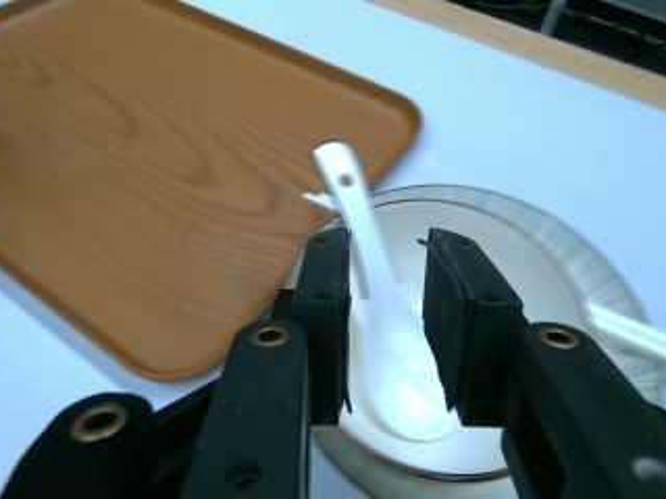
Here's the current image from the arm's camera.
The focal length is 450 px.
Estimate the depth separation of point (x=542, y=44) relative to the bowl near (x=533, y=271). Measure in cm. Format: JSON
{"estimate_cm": 23.8}

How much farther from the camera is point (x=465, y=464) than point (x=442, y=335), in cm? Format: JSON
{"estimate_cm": 9.7}

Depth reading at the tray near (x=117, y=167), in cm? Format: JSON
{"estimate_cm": 30.8}

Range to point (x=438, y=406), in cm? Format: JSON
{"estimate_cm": 19.6}

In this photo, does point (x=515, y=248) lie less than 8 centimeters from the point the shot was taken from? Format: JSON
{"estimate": false}

